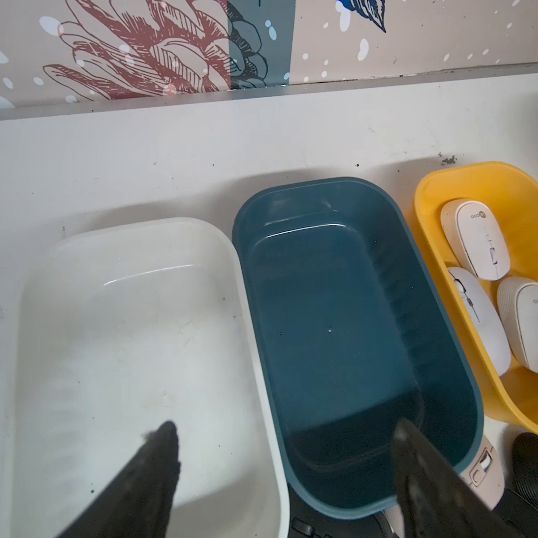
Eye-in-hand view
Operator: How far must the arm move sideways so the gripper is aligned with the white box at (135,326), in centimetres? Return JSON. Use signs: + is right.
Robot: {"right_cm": -13.7}
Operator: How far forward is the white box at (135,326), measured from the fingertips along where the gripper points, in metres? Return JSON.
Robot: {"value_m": 0.161}
